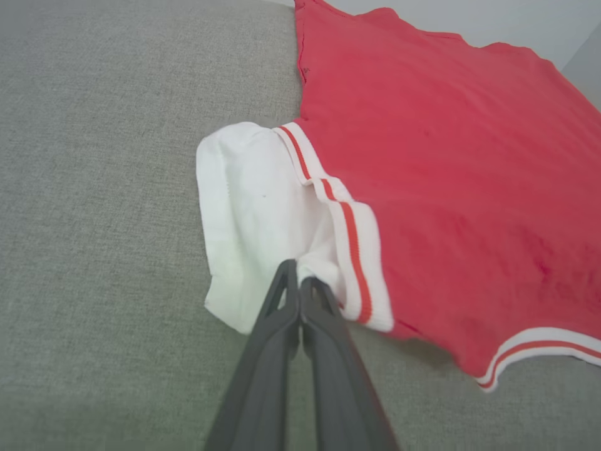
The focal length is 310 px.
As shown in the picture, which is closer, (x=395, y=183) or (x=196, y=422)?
(x=196, y=422)

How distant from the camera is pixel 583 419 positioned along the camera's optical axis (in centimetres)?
16.3

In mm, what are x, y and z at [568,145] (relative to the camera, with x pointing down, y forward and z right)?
(-70, 253, 233)

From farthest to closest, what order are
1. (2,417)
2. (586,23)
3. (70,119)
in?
(586,23)
(70,119)
(2,417)

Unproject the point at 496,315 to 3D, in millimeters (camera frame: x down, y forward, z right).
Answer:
(52, 173, 112)

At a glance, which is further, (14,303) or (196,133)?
(196,133)

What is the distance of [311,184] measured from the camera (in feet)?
0.572

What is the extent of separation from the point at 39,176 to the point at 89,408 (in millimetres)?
134

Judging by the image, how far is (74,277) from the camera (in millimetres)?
159

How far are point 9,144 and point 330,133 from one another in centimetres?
20.3

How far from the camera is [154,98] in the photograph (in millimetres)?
216

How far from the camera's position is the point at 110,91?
0.211 metres

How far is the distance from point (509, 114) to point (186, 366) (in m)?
0.308

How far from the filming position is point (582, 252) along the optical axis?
0.632 feet

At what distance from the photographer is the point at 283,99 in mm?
231

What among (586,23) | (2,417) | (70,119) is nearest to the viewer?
(2,417)

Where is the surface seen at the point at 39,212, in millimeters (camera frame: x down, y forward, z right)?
(-7, 170, -148)

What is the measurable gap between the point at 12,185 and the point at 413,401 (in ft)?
0.831

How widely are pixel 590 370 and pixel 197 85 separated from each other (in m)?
0.319

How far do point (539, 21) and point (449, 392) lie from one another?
2.277 feet

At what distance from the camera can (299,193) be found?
169 mm

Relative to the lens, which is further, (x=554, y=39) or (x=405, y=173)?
(x=554, y=39)

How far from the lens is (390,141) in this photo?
21.9cm
